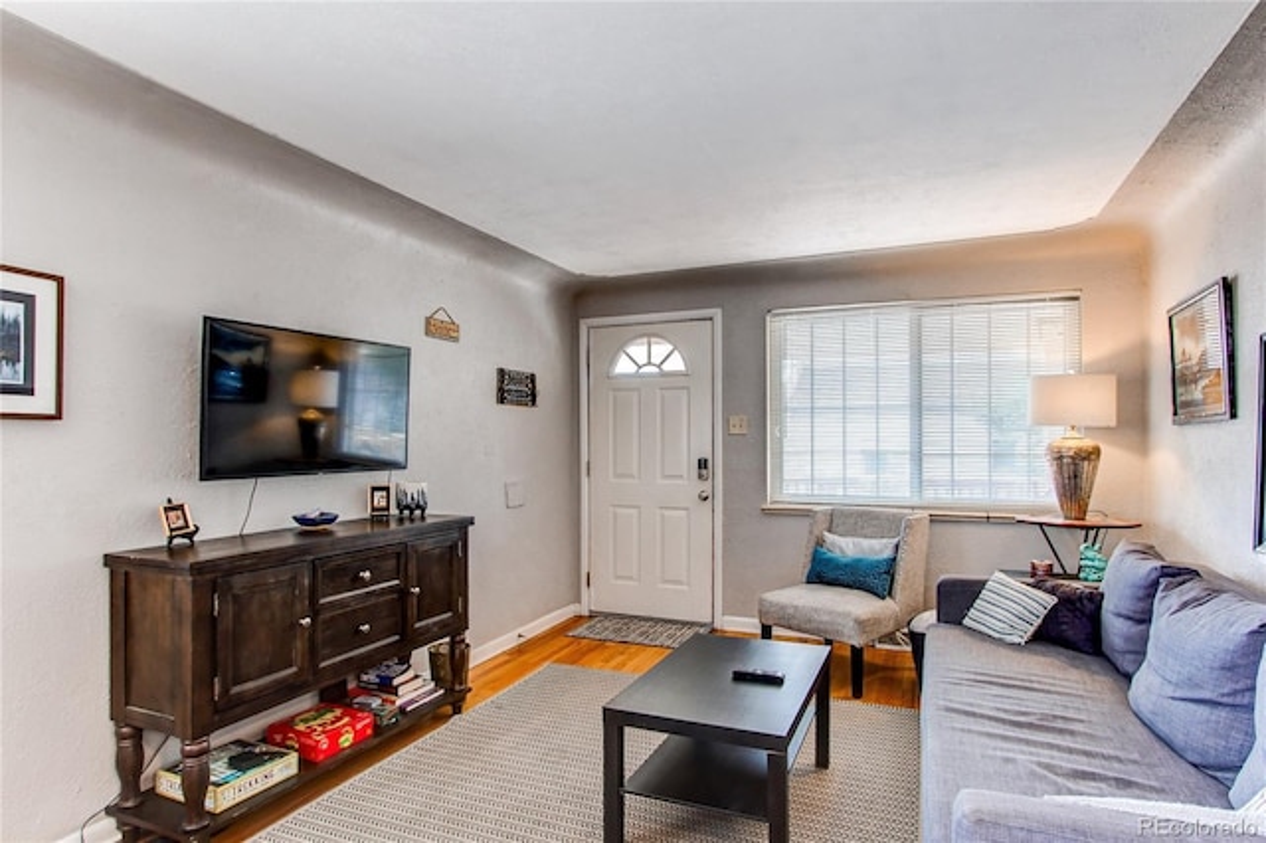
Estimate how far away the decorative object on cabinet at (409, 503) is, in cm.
334.4
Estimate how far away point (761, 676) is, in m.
2.399
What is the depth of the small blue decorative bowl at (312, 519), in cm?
283.0
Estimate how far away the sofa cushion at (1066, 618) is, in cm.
274.0
